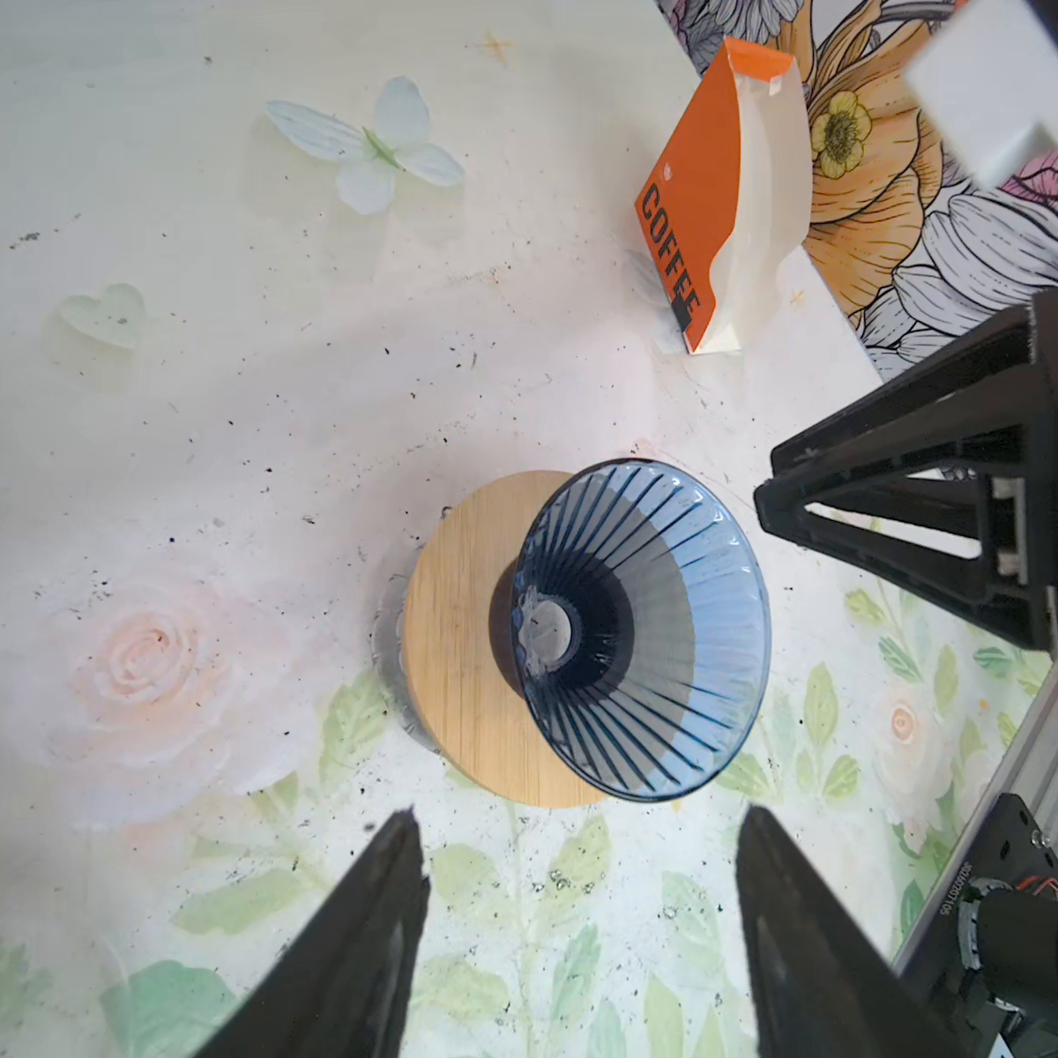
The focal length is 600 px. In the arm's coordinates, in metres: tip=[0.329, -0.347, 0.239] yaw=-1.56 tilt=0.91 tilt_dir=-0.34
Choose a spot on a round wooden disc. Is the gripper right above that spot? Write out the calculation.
Round wooden disc: pixel (477, 718)
Where the gripper would land: (386, 787)
Gap right in the image ≈ 0.013 m
Gap up in the image ≈ 0.025 m
Image right, in the arm's axes = (cos(yaw), sin(yaw)) = (cos(-1.56), sin(-1.56)) = (0.011, -1.000)
Image up, in the arm's axes = (-sin(yaw), cos(yaw)) = (1.000, 0.011)
Move = gap right × image right + gap up × image up = 0.013 × (0.011, -1.000) + 0.025 × (1.000, 0.011) = (0.025, -0.013) m
Target = tip + move = (0.329, -0.347) + (0.025, -0.013) = (0.354, -0.360) m
Distance to move = √(0.025² + (-0.013)²) = 0.028 m
Lined up (within 0.02 m)? 0.028 ≥ 0.02, so no
